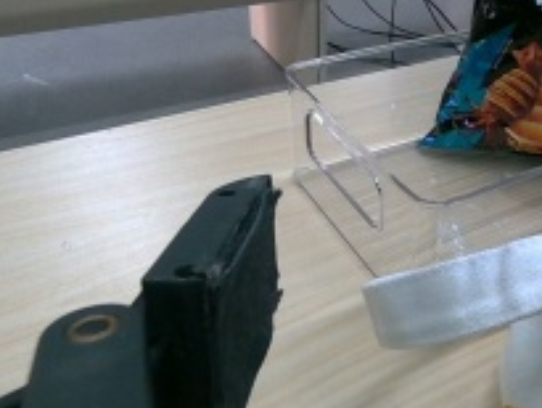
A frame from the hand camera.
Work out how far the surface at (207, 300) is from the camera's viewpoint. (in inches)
Around 2.8 in
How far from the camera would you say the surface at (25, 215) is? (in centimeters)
Around 37.2 cm
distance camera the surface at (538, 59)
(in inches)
Around 12.5 in
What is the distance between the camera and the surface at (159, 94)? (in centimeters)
Around 190.9 cm
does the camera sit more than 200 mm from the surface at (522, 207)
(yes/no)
Yes
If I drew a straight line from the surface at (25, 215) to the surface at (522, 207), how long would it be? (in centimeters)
Around 30.1 cm
